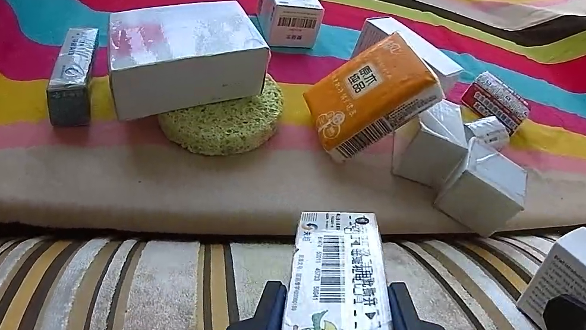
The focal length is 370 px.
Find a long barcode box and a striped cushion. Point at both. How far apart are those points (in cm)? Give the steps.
Long barcode box: at (337, 285), depth ~ 10.9 cm
Striped cushion: at (102, 319), depth ~ 10.5 cm
Difference across the image ~ 8.4 cm
Depth difference = 10.9 - 10.5 = 0.4 cm
Straight-line distance = sqrt(difference across the image**2 + depth difference**2) = sqrt(8.4**2 + 0.4**2) = 8.4 cm
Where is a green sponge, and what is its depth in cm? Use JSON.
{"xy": [221, 118], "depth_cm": 19.1}
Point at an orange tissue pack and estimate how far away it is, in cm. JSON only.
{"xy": [375, 94], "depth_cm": 19.2}
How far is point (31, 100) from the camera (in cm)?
17.5
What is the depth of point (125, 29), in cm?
16.4
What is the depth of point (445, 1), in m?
0.51
